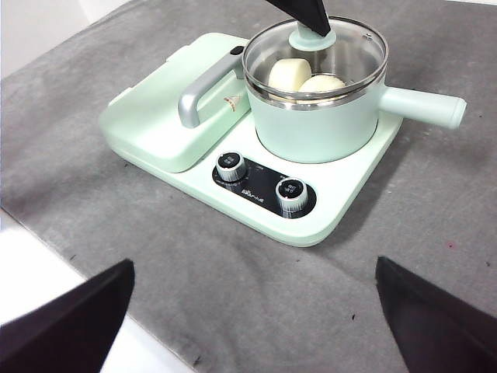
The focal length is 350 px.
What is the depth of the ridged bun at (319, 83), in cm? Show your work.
True span ≈ 4.5 cm
Edges: (304, 83), (344, 83)
Span in the image = 344 - 304 = 40 px
Distance from the camera = focal length · true span / span in the image = 350 · 4.5 / 40 = 39.4 cm
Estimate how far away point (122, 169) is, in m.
0.537
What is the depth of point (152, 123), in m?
0.452
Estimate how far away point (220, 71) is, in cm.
43.6
